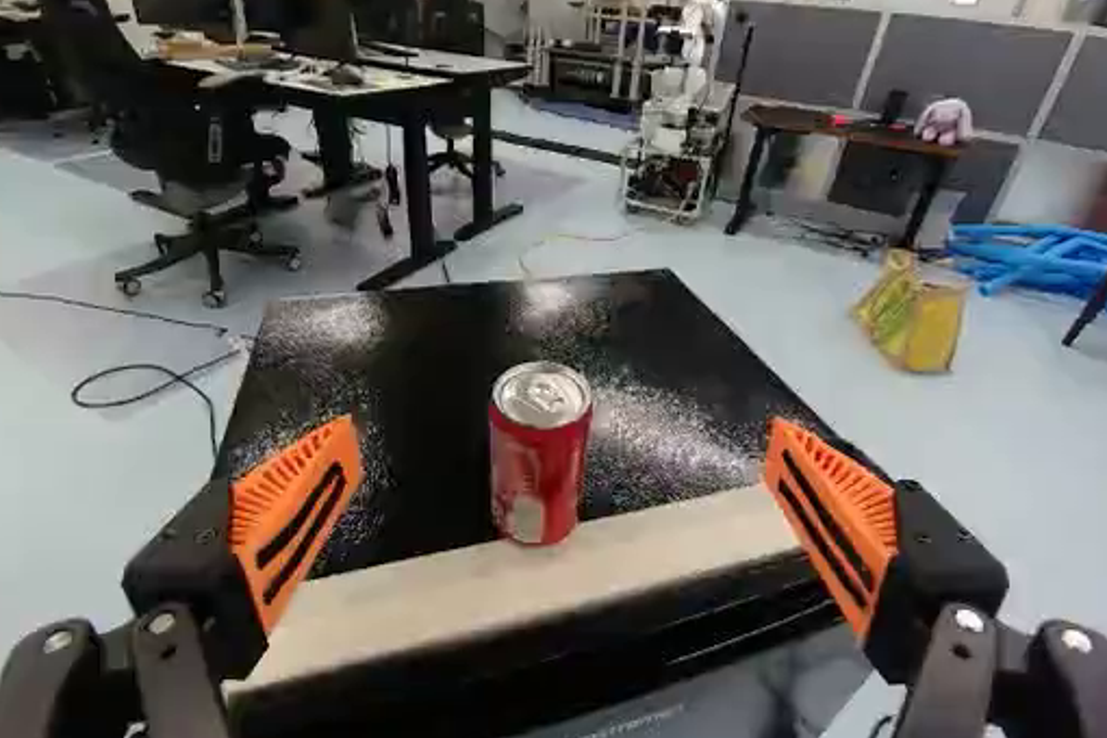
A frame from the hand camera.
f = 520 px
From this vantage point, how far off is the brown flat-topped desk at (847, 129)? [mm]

2607 mm.

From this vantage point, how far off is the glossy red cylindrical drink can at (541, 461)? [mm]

280 mm.

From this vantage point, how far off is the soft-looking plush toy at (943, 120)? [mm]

2444 mm.

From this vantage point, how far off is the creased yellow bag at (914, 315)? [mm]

1896 mm.

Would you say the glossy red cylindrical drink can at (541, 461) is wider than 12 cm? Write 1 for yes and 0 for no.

0

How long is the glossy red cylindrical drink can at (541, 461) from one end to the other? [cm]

11.0 cm.

